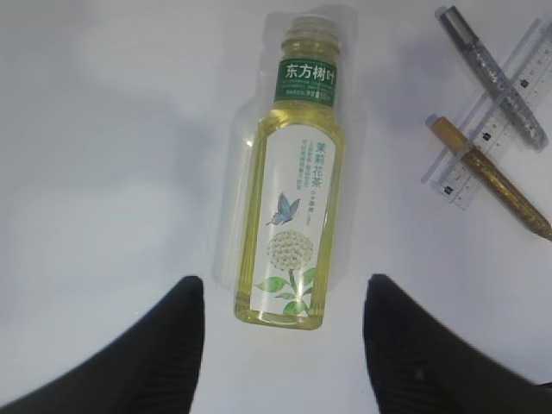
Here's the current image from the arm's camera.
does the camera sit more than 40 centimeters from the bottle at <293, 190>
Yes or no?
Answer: no
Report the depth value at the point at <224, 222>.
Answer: around 32.1 centimeters
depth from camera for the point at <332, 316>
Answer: around 32.8 centimeters
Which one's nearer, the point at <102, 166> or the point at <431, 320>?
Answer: the point at <431, 320>
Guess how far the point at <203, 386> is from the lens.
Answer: around 32.1 centimeters
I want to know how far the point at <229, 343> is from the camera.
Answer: around 32.2 centimeters
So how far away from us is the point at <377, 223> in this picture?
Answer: around 33.0 centimeters
